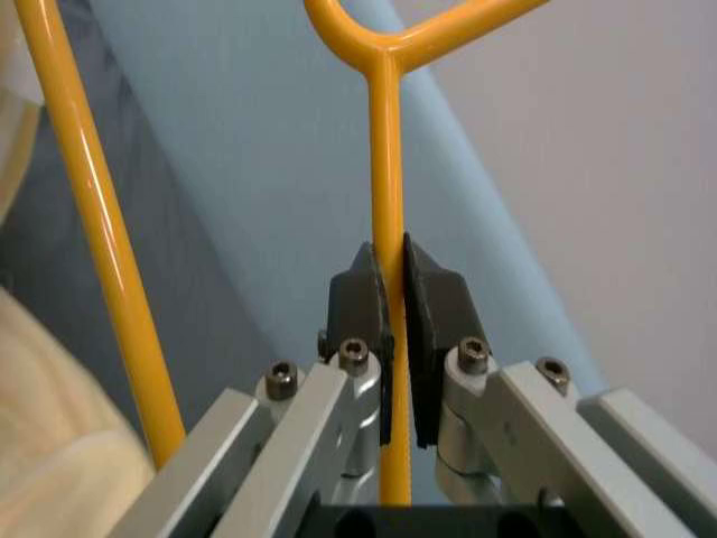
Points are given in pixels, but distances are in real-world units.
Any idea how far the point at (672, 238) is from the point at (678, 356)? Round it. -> 14 cm
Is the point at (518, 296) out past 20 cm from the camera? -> yes
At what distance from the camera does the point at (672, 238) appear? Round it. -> 54 cm
